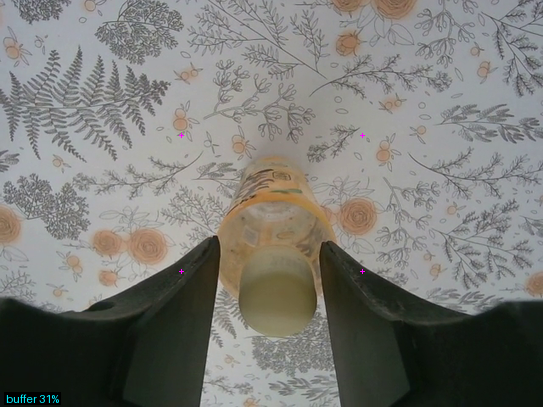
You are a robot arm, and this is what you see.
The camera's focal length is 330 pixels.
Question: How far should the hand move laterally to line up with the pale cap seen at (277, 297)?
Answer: 4 millimeters right

